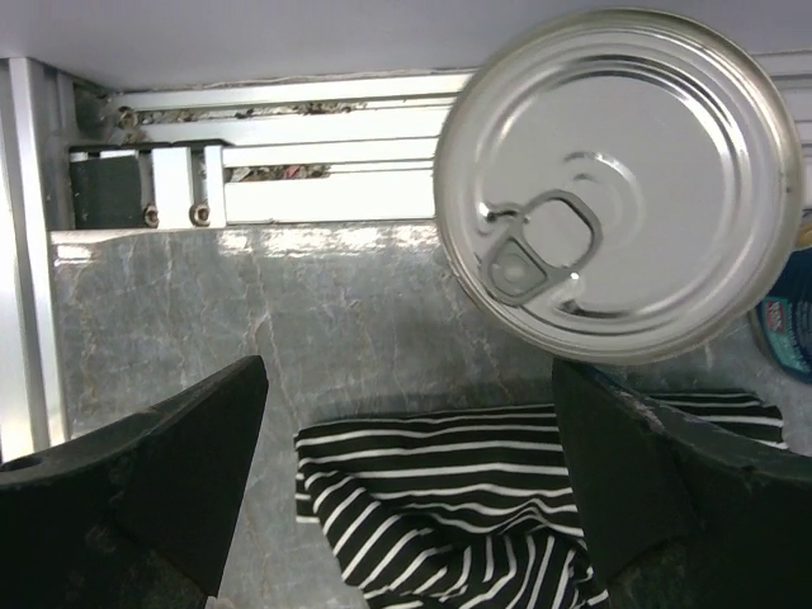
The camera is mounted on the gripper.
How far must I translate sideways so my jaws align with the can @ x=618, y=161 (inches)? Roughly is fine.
right: 2
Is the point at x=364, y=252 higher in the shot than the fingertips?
yes
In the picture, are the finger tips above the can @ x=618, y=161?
no
